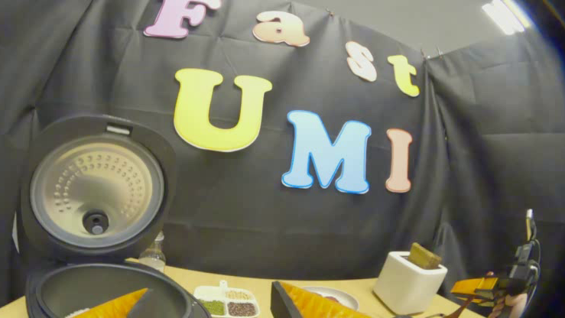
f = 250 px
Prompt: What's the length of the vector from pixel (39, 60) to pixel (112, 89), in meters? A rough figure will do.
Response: About 0.36 m.

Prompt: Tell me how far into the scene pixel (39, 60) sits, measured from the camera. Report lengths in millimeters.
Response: 487 mm or so.

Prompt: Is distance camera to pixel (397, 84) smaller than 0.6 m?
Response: no

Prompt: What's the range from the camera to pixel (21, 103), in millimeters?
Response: It's about 436 mm away.

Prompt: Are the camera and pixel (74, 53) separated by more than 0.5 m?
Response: yes

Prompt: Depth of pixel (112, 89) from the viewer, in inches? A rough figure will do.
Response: Close to 28 in.

